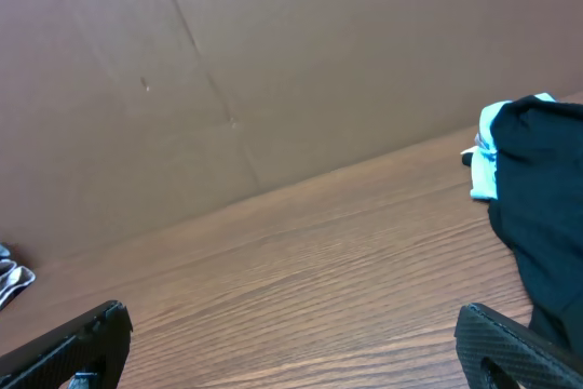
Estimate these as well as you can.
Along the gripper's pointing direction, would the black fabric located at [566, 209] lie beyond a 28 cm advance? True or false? False.
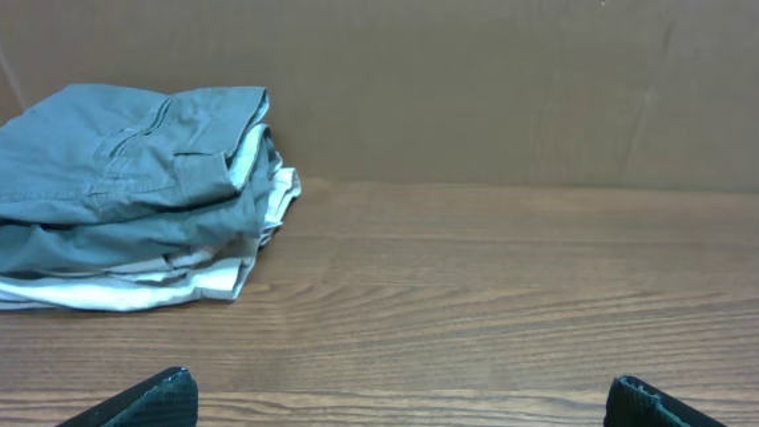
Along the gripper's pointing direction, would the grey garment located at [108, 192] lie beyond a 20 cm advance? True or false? True.
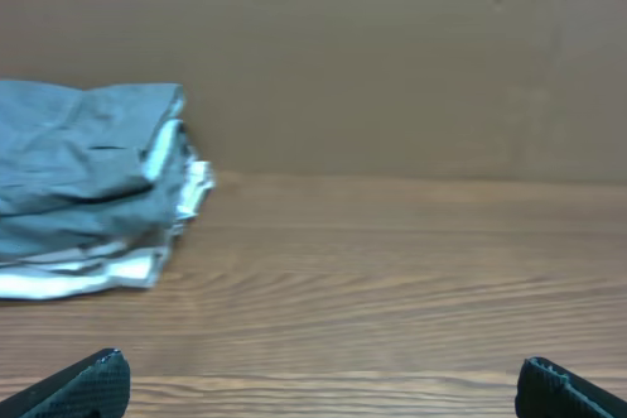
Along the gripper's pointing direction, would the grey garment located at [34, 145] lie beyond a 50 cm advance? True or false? False.
